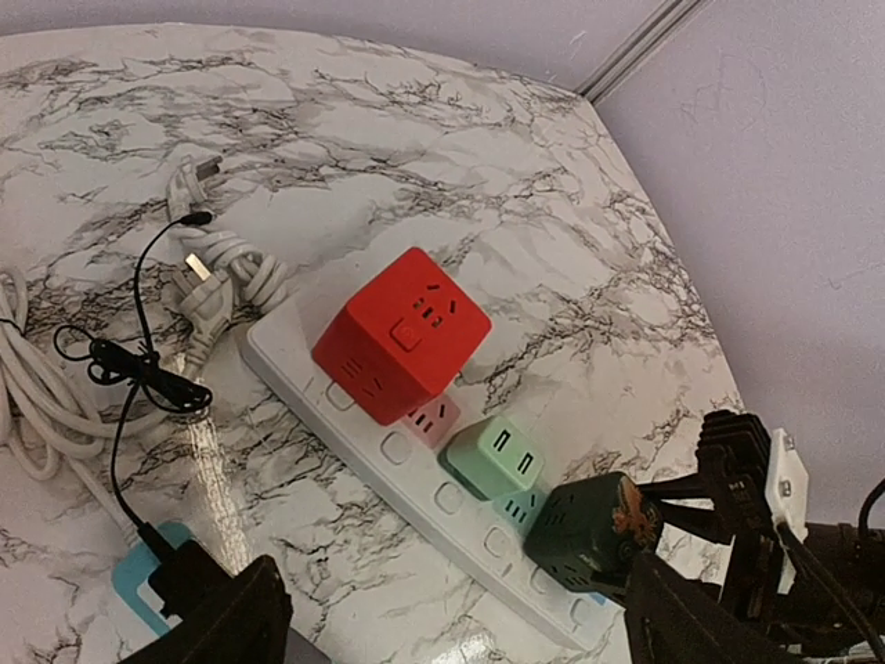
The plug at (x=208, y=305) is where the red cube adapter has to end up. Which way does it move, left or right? left
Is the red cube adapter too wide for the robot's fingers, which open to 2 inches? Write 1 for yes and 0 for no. 1
